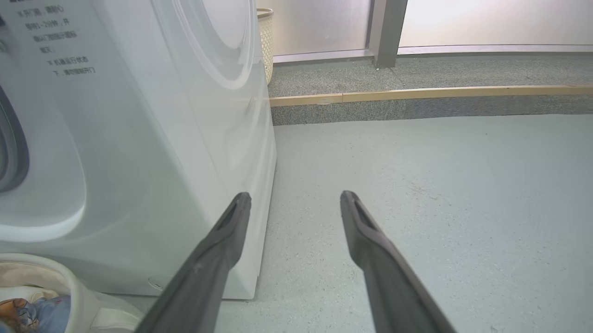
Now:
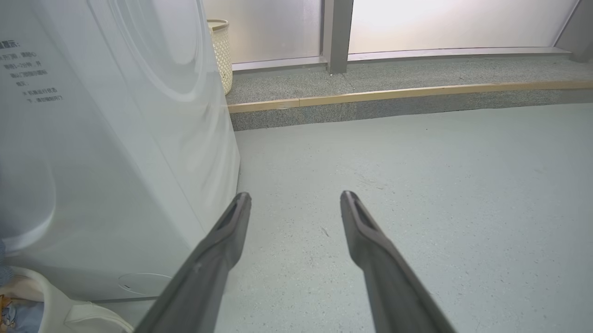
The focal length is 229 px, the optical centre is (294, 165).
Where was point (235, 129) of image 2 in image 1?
[274, 124]
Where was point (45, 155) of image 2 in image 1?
[75, 141]
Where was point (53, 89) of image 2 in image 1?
[84, 59]
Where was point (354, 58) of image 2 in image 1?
[405, 51]
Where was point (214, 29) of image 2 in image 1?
[258, 17]
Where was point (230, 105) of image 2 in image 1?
[270, 98]
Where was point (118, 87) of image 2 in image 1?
[162, 63]
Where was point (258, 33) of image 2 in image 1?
[301, 24]
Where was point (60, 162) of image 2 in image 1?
[92, 150]
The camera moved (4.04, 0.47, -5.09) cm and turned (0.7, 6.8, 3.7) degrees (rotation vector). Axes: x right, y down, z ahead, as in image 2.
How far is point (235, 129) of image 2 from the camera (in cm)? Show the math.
Same point in image 1: (274, 124)
Lens distortion: small
With the camera's turn undone = (274, 124) rotated by (-0.7, -6.8, -3.7) degrees = (244, 128)
Disparity in x = 244 - 235 = 9 px, too small to triangulate
Depth by eye ≈ 97.5 cm
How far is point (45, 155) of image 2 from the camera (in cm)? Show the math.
Same point in image 1: (75, 141)
Lens distortion: too large to triangulate
Depth by eye ≈ 20.5 cm
